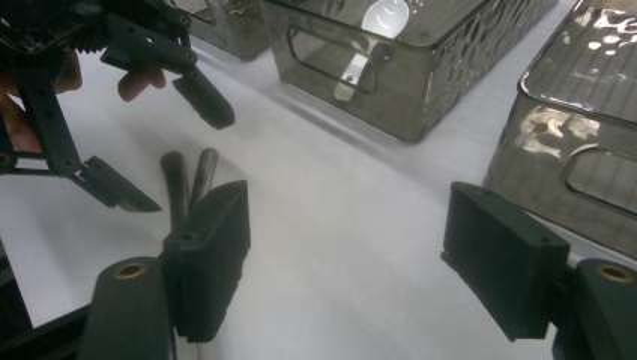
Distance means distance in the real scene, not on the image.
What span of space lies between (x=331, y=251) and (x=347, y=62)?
0.149 metres

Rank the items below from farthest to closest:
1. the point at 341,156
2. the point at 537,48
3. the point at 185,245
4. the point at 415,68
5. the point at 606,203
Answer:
the point at 537,48 → the point at 341,156 → the point at 415,68 → the point at 606,203 → the point at 185,245

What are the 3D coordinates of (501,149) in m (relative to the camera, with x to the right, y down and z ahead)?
(0.098, -0.017, 0.175)

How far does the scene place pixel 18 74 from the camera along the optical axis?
0.469 feet

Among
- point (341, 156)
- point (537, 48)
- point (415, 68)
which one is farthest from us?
point (537, 48)

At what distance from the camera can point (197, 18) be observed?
1.114 ft

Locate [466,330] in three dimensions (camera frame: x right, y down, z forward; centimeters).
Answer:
(7.3, 7.4, 15.9)

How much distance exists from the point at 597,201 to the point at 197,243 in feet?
0.580

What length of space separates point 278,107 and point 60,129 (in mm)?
160

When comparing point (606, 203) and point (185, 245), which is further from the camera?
point (606, 203)

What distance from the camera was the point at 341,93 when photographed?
0.822 feet

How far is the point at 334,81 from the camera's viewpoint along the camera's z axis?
246 mm

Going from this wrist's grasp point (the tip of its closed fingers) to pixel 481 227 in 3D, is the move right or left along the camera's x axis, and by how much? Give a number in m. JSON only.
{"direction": "right", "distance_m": 0.032}

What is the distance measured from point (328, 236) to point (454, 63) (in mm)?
135

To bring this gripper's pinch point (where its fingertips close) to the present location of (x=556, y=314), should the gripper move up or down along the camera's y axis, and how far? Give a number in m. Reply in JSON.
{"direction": "down", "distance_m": 0.021}

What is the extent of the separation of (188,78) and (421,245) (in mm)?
171

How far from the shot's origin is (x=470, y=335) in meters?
0.157

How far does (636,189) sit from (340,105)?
7.17 inches

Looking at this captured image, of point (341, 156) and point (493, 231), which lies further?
point (341, 156)

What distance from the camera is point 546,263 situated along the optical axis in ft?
0.218

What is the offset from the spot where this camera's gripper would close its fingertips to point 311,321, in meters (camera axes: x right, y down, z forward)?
(-0.012, 0.068, 0.058)

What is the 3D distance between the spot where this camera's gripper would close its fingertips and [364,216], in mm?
96

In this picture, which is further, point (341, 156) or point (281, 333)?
point (341, 156)

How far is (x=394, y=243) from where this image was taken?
19.1cm

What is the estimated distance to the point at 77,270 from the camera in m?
0.207

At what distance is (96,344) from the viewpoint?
47 millimetres

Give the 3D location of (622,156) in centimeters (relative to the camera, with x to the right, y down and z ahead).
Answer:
(12.4, -1.0, 13.2)
